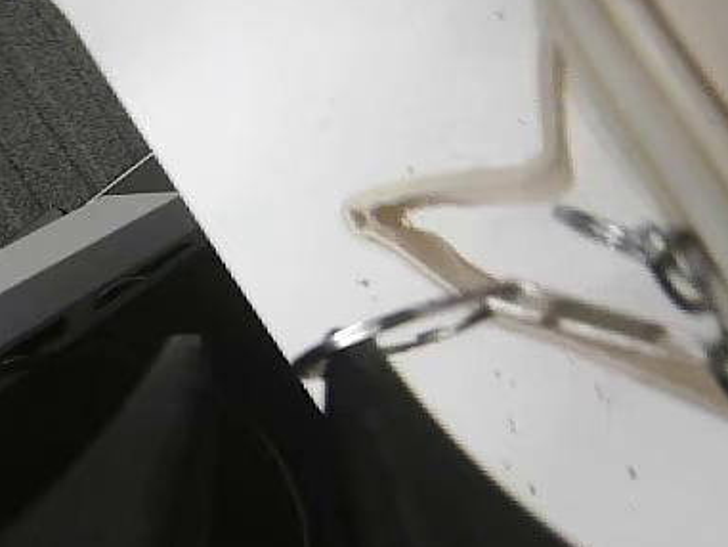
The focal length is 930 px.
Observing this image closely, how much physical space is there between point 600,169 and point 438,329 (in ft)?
0.18

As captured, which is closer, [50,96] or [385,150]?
[385,150]

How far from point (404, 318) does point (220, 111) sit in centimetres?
7.3

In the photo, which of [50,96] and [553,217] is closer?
[553,217]

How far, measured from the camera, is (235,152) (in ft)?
0.81

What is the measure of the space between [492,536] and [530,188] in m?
0.16

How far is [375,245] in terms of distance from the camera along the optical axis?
24.0cm

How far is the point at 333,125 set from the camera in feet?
0.78

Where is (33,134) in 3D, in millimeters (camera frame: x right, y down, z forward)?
(-395, -165, 1087)

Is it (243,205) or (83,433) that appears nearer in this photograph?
(243,205)

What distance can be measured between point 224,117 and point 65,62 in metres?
0.90

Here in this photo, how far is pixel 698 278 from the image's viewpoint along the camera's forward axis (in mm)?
224

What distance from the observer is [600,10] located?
0.693ft

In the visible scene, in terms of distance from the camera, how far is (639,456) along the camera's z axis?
9.15 inches

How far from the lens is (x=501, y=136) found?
0.23 meters

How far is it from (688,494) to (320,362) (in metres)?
0.09

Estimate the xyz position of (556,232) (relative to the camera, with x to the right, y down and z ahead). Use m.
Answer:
(0.046, -0.010, 0.229)

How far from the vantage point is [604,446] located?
9.21 inches

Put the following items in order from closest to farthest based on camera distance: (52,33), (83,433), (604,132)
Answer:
1. (604,132)
2. (83,433)
3. (52,33)

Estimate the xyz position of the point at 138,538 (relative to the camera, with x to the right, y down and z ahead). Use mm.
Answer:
(-18, 21, 76)

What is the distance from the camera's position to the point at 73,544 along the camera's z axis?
74 millimetres

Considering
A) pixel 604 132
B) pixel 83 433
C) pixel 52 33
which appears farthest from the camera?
pixel 52 33

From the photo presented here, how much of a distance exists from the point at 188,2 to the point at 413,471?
0.618ft
